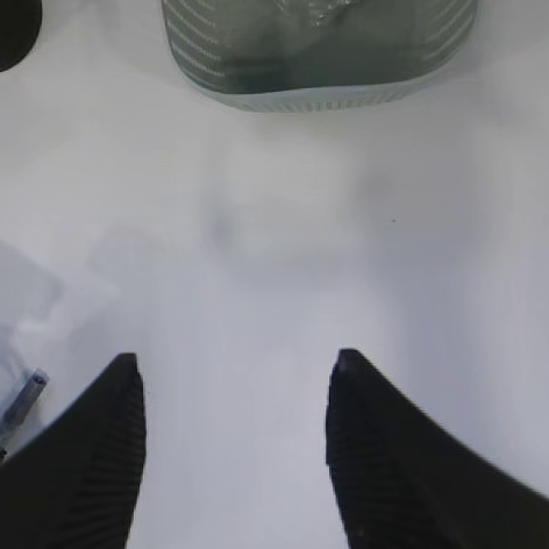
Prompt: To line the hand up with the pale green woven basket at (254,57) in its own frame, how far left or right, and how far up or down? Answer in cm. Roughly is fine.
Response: You'd move 2 cm right and 3 cm up.

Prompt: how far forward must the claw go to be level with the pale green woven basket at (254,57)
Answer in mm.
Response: Around 283 mm forward.

